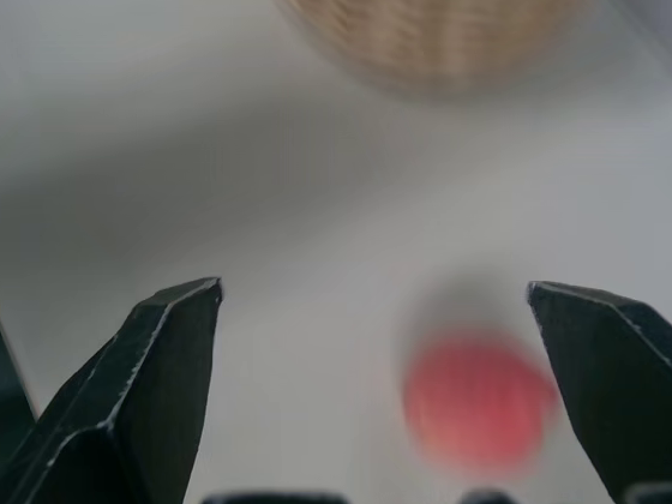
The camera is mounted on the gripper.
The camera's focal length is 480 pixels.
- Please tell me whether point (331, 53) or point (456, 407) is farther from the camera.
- My answer is point (331, 53).
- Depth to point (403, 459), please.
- That's 8.0 inches.
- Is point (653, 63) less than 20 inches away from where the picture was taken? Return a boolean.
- true
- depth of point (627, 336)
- Estimated at 2.8 inches.
